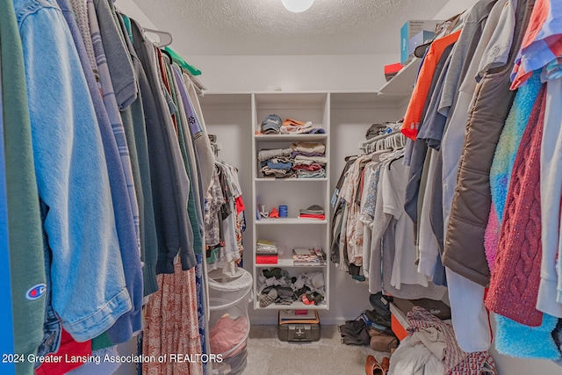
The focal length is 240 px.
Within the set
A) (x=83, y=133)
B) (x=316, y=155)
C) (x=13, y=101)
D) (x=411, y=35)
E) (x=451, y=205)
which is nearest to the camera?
(x=13, y=101)

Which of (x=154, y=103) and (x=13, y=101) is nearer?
(x=13, y=101)

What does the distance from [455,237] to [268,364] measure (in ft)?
5.88

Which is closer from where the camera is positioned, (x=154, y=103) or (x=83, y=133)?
(x=83, y=133)

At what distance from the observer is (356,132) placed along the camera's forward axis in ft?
7.60

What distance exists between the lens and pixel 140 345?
1186 millimetres

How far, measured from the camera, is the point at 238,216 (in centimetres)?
195

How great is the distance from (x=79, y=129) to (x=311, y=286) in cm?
213

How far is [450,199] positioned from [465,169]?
12 centimetres

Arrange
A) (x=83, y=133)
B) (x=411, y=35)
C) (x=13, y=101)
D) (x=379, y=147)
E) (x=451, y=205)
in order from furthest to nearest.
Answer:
(x=379, y=147) → (x=411, y=35) → (x=451, y=205) → (x=83, y=133) → (x=13, y=101)

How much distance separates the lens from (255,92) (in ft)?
6.52

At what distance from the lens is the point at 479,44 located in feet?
2.05

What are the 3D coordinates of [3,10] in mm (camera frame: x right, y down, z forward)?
(-401, -254, 352)

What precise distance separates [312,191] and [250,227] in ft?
2.29

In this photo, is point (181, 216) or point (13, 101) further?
point (181, 216)

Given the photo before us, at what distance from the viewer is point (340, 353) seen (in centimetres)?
194

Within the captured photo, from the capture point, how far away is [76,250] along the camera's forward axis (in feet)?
1.36

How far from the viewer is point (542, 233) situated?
446 millimetres

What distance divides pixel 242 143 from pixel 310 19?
3.76 feet

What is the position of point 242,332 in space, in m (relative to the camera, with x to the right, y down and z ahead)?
(-0.25, 0.96, 1.62)

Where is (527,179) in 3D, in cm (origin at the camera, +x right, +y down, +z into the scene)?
(47, -2, 46)

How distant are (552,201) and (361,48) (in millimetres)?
2144

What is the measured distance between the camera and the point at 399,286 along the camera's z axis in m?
1.25
